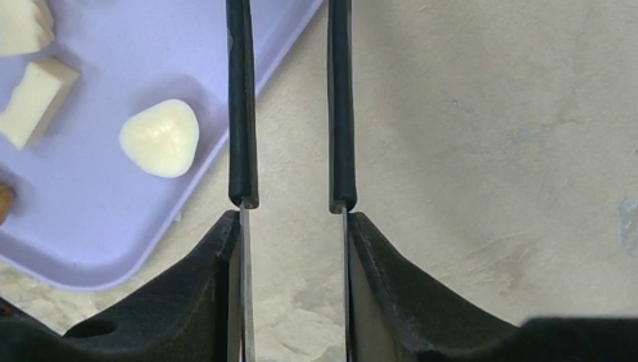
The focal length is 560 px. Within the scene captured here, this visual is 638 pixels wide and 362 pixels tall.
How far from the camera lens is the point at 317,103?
0.810 ft

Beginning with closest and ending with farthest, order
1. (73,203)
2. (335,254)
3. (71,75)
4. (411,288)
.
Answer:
(411,288)
(71,75)
(73,203)
(335,254)

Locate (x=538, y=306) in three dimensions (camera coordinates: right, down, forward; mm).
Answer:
(116, 66, 300)

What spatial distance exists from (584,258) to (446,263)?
0.07 metres

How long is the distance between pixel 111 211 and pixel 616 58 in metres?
0.24

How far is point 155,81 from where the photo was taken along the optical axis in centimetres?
23.5

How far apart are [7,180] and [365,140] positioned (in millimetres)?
164

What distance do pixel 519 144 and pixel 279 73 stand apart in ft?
0.38

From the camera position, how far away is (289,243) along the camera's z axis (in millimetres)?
276

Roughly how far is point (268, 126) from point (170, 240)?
0.249 ft

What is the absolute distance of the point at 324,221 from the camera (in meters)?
0.27

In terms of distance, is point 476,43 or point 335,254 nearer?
point 476,43

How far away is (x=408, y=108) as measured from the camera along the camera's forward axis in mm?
250

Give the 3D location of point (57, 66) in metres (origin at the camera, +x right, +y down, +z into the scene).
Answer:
(-0.107, -0.047, 0.222)

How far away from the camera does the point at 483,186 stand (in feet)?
0.88

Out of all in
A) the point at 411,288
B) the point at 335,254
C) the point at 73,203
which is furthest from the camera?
the point at 335,254

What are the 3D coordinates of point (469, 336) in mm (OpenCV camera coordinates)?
(19, 20, 72)

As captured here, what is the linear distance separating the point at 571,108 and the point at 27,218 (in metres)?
0.26

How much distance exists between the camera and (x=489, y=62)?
244 mm

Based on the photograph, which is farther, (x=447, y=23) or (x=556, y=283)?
(x=556, y=283)

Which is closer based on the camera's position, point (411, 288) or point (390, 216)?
point (411, 288)

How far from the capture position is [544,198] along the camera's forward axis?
0.898 ft

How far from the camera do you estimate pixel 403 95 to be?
24.8cm
